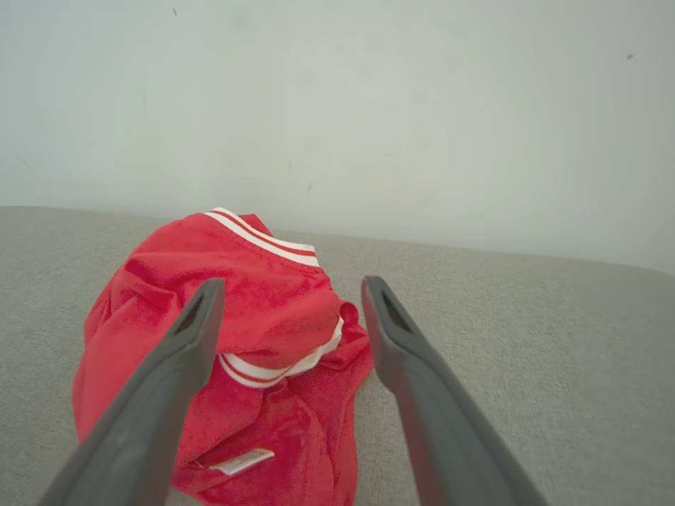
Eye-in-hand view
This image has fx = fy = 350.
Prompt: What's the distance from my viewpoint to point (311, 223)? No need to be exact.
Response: Its depth is about 618 mm.

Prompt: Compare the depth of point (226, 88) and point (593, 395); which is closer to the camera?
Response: Point (593, 395) is in front.

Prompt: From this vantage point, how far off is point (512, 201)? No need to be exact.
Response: It's about 553 mm away.

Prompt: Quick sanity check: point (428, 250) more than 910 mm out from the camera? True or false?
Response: False

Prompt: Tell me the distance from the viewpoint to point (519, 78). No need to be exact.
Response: That's 476 mm.

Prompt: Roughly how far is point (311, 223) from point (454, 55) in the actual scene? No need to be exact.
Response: I get 316 mm.

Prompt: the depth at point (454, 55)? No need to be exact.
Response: That's 472 mm.

